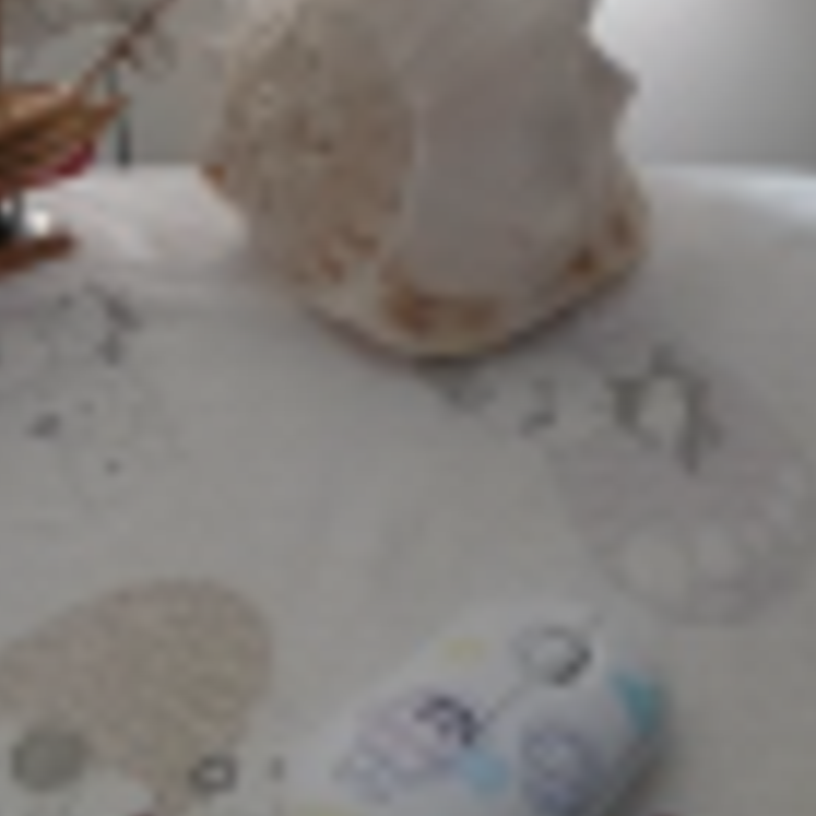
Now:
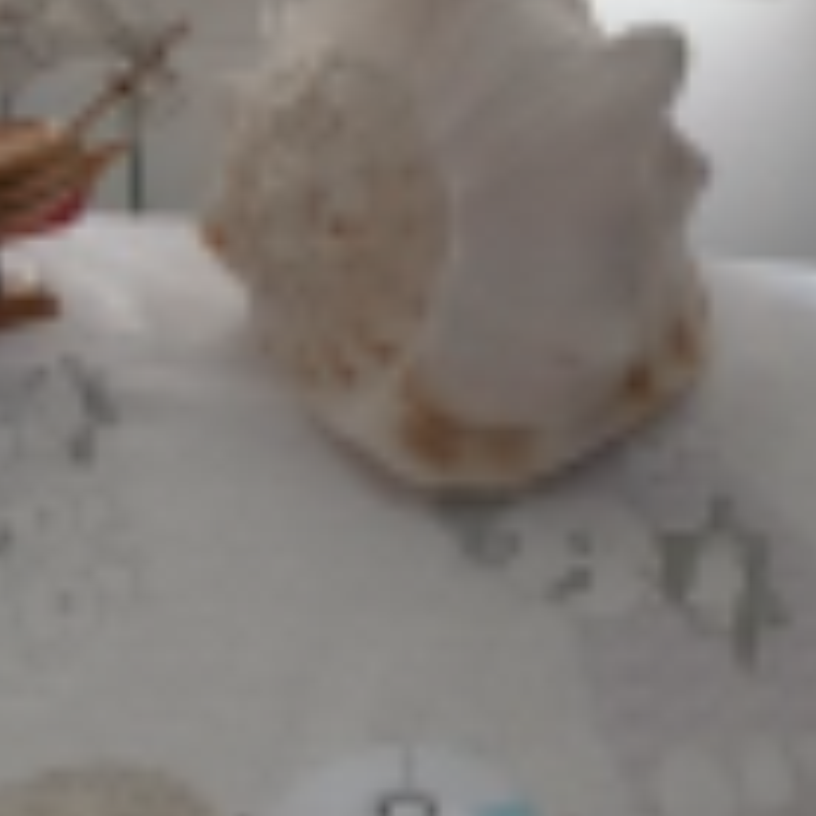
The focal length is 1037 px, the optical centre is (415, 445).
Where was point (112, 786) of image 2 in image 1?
[170, 595]
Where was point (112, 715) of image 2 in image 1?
[164, 543]
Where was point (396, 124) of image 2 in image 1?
[364, 56]
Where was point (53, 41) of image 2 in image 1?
[62, 11]
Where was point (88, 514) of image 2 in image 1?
[125, 399]
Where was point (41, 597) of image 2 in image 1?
[93, 463]
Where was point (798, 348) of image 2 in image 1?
[727, 236]
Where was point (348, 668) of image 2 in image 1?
[359, 492]
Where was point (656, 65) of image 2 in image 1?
out of view
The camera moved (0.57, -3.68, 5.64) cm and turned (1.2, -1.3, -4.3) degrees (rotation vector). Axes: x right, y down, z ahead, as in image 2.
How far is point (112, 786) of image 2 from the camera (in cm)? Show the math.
In image 1: (170, 595)
Lens distortion: too large to triangulate
Depth ~ 22.6 cm
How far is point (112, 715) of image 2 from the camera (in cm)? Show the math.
In image 1: (164, 543)
Lens distortion: too large to triangulate
Depth ~ 24.3 cm
